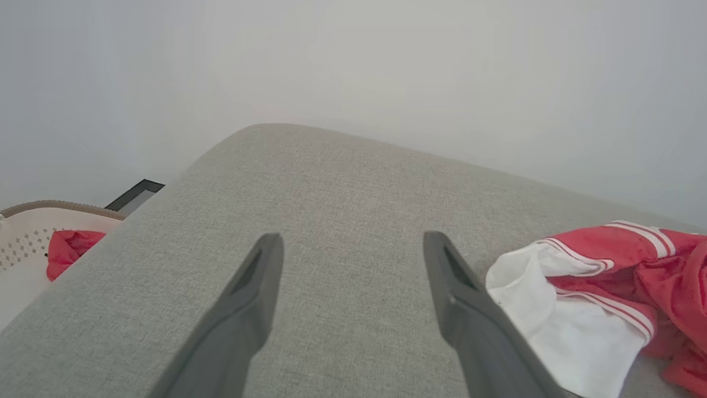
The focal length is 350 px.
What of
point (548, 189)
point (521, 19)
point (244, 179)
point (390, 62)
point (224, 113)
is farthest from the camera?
point (224, 113)

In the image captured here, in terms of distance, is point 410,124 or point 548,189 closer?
point 548,189

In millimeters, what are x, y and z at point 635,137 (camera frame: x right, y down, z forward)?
(468, -102, 571)

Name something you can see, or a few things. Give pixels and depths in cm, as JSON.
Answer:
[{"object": "garment", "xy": [692, 310], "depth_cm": 21.5}]

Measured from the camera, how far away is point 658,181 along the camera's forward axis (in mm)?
600

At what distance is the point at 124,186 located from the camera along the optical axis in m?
0.85

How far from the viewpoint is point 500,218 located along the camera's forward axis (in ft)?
1.18

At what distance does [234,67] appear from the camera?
0.67 metres

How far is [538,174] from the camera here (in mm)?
638

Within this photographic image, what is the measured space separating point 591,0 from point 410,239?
1.505 feet

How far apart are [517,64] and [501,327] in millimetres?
586

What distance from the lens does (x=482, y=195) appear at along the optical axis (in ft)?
1.31

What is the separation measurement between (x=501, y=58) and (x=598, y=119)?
19.4 centimetres

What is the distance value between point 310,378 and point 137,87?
29.56 inches

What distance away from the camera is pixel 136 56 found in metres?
0.70

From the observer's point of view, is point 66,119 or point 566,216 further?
point 66,119

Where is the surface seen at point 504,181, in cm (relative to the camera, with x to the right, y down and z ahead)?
(19.0, -2.1, 44.3)

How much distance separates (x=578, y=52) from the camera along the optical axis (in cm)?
52.5
